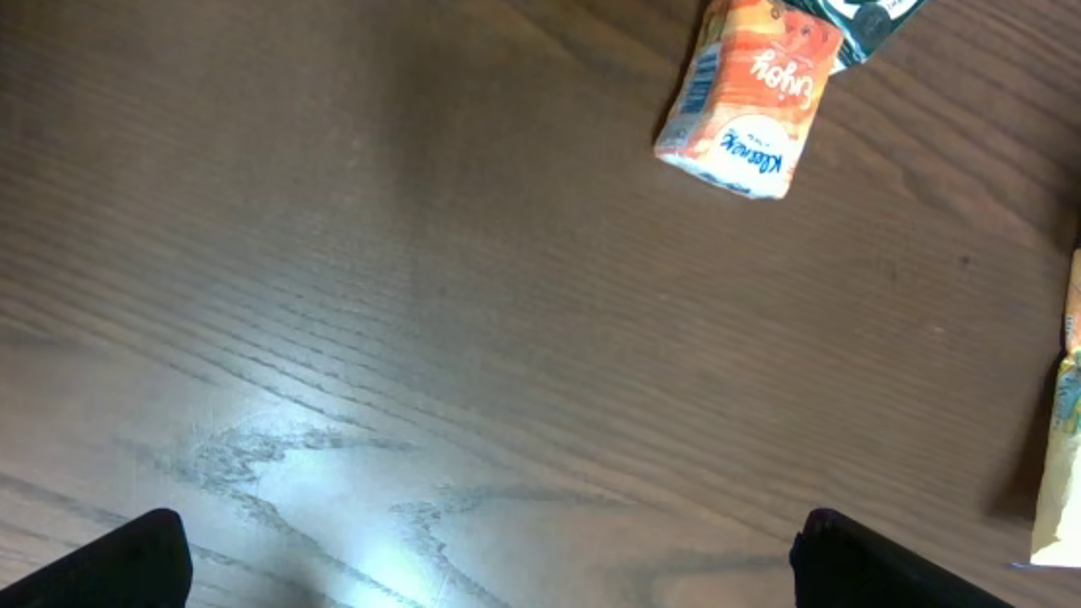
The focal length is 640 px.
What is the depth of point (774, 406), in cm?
30.8
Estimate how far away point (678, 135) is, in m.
0.259
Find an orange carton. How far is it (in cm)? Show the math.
Location: (735, 135)
Endpoints: (689, 66), (813, 114)
Apparent span = sqrt((813 - 689)^2 + (114 - 66)^2) = 133 px
Physical span: about 5.3 cm
Distance from the camera = focal length * physical span / apparent span = 640 * 5.3 / 133 = 25.5 cm
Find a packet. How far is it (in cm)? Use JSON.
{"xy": [867, 0], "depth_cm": 25.4}
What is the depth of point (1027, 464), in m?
0.336
